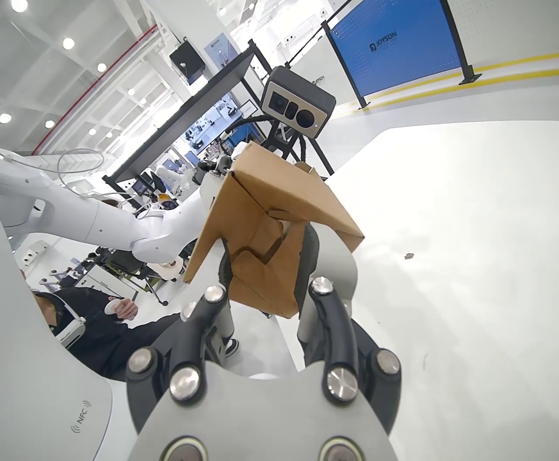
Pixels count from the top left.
1. What is the distance between point 372,226 and the carton at 280,201, measured point to point? I need it in centimeters. Roughly is fine.
35 cm
2. What is the distance between point 397,86 and point 208,373, measured point to point? I need it in centimeters. Roughly is fine.
354 cm
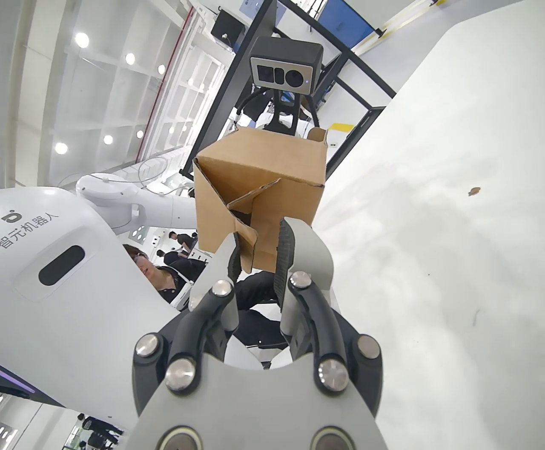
3. What is the distance between the carton at 264,170 and point 175,226, measured point to point? I need it in centimeters. Roughly is fine.
43 cm
4. What is the distance between point 351,12 and the tabletop at 425,234, measured point to point? I need it in centimeters. Roughly is fine.
457 cm
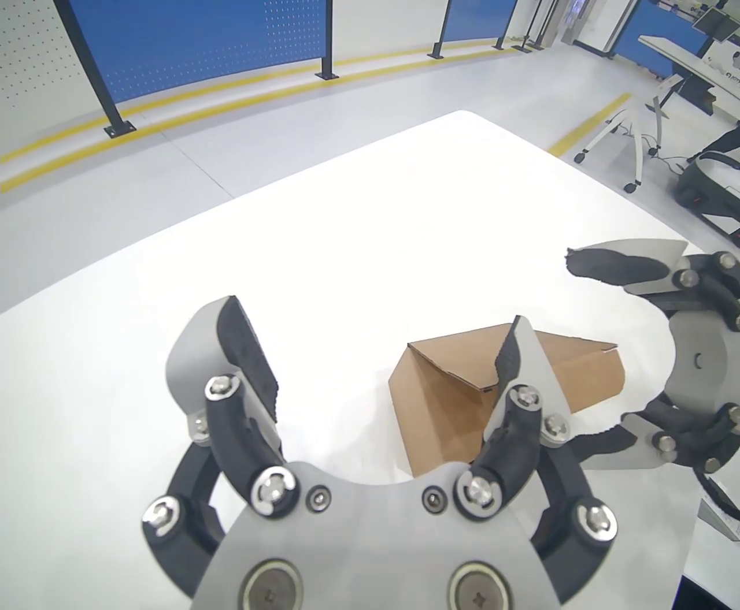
5. What is the distance between point 288,133 and point 165,129, measured point to point? I need it in centimeters. Roughly is fine.
68 cm
6. What is the distance between point 391,90 and point 181,162, measured point to point? I need it in centimeters. Roughly is fine.
156 cm
